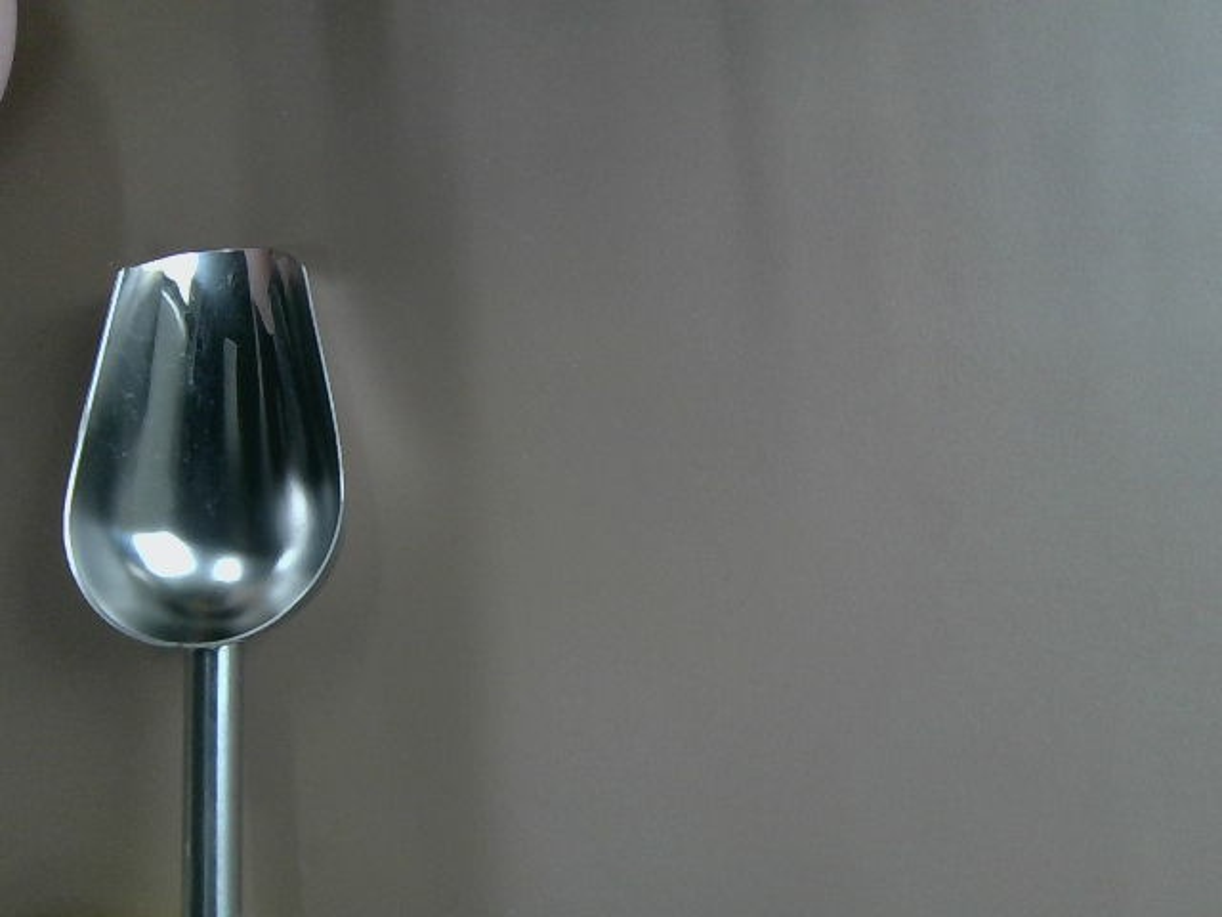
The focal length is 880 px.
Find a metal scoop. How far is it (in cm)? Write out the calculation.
Location: (207, 461)
Edge pixels: (66, 547), (303, 600)
Span in pixels = √((303 − 66)² + (600 − 547)²) = 243 px
Actual span ≈ 8.2 cm
Depth = focal length × actual span / span in pixels = 880 × 8.2 / 243 = 29.7 cm
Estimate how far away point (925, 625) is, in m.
0.34
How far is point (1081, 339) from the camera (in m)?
0.34
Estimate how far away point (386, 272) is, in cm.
34.3
